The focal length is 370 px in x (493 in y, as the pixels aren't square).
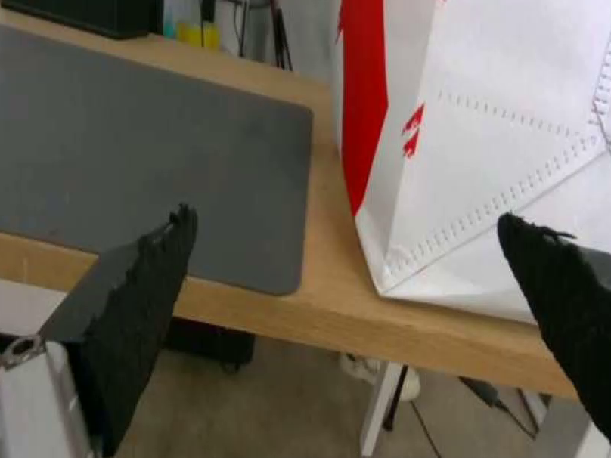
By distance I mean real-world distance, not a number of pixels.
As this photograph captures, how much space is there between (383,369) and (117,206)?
2.928 ft

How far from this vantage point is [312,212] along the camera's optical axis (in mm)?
308

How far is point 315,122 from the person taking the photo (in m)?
0.53

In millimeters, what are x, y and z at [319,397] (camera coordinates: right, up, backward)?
(46, -416, -1209)

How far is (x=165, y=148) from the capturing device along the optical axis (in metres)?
0.35

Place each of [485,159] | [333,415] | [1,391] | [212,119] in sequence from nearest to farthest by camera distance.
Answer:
[1,391], [485,159], [212,119], [333,415]

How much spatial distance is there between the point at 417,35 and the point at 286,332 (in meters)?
0.15

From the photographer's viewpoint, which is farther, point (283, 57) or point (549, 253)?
point (283, 57)

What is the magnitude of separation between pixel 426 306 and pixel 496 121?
0.303 ft

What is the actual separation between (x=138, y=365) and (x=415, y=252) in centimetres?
16.7

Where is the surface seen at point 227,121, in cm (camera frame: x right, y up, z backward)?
(-9.3, 9.7, -44.1)

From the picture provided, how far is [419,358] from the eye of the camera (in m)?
0.22

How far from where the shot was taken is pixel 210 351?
123.6 centimetres

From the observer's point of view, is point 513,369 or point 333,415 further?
point 333,415

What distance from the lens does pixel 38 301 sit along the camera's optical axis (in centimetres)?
107.0

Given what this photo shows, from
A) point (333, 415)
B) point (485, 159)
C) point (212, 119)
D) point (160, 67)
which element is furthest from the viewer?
point (333, 415)

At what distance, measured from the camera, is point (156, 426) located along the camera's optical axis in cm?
103.0

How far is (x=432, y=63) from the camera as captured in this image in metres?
0.20

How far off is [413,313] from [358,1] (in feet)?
0.50

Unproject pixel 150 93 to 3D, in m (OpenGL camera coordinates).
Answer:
(-0.192, 0.126, -0.455)

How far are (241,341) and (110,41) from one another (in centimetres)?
81.8

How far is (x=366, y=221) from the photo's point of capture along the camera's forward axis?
24.0 centimetres

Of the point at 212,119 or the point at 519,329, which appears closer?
the point at 519,329
